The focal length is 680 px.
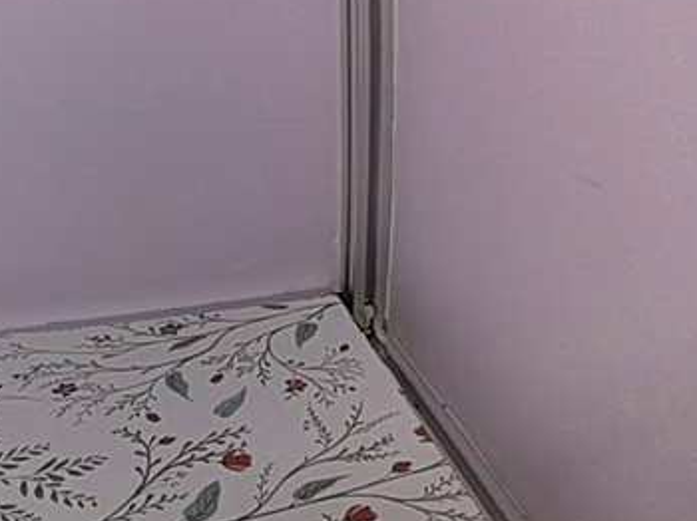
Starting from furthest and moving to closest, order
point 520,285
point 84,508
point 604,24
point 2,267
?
point 2,267 → point 520,285 → point 84,508 → point 604,24

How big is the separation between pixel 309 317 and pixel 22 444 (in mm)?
220

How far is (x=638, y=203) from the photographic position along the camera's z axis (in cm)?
26.3

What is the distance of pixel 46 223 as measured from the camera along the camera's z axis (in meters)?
0.459

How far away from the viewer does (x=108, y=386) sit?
0.396 m

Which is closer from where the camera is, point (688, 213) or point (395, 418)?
point (688, 213)

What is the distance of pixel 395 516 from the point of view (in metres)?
0.312

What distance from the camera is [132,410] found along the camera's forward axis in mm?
375

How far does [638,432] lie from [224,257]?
0.342 metres

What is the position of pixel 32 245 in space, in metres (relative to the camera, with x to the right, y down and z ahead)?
(-0.231, -0.011, 0.461)

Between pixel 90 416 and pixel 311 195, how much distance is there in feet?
0.799

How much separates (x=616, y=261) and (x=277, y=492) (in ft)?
0.635

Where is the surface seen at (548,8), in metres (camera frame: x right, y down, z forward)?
(0.097, -0.117, 0.299)

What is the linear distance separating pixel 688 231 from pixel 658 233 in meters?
0.017

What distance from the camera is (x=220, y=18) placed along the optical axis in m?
0.447

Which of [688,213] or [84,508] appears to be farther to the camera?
[84,508]

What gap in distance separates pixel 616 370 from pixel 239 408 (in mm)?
210

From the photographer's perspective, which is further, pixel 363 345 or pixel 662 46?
pixel 363 345

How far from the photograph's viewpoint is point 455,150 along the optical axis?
41.1 centimetres

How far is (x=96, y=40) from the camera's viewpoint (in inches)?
16.63

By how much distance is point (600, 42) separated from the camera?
0.268m

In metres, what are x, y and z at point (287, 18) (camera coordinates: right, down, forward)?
(-0.040, -0.172, 0.463)

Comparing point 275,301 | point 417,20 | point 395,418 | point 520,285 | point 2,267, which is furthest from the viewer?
point 275,301
